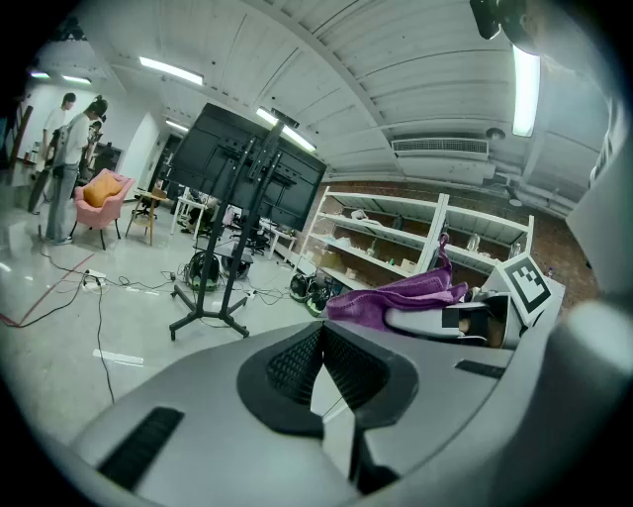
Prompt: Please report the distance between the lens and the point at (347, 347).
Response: roughly 0.08 m

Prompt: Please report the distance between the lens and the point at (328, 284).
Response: roughly 2.09 m

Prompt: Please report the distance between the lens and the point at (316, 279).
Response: roughly 2.22 m

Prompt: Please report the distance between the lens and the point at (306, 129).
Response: roughly 2.41 m

